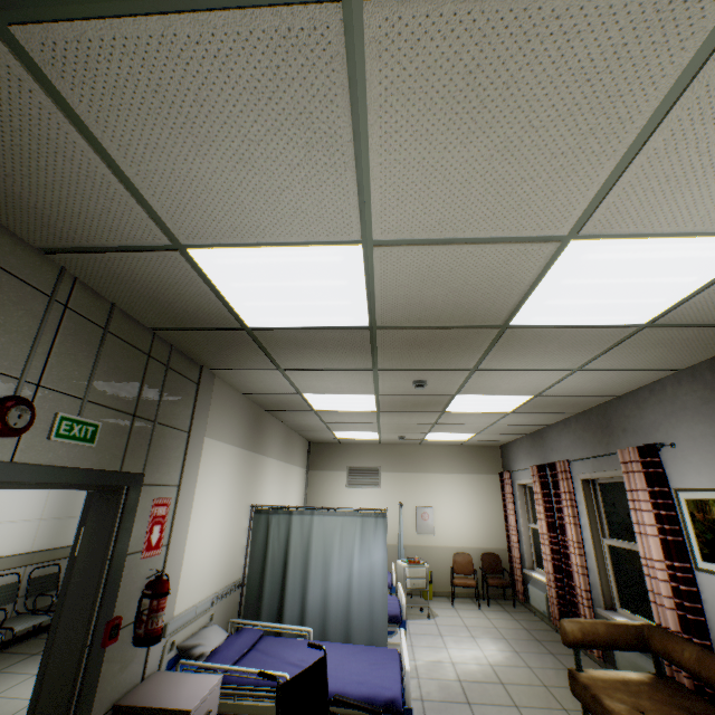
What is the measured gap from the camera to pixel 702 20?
0.96m

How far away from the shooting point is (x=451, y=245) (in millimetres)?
1839

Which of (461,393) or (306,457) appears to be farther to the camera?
(306,457)

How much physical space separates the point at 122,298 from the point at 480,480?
851cm

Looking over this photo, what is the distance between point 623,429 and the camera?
4.35m

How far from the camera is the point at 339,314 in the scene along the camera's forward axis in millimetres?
2582

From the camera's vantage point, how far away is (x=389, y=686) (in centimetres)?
293

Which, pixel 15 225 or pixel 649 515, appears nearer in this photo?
pixel 15 225

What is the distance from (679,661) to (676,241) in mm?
3605

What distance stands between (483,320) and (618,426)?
10.4 feet

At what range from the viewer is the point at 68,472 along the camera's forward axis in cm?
212

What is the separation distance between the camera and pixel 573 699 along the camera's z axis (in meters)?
3.98

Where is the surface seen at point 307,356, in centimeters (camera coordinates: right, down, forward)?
(-47, -1, 341)

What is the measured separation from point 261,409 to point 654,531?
5.00 m

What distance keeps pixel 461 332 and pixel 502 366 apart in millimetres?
991

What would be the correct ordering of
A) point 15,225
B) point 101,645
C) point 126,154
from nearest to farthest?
point 126,154, point 15,225, point 101,645

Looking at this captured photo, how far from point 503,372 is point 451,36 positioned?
3.15m

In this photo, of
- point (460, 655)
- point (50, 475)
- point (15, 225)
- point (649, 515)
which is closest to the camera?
point (15, 225)

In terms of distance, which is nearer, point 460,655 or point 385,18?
point 385,18

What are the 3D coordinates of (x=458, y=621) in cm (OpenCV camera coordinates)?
(180, 470, 636)

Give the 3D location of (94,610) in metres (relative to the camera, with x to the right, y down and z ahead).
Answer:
(-1.72, 1.66, 2.34)

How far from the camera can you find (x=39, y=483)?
1943 millimetres

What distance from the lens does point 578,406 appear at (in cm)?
494
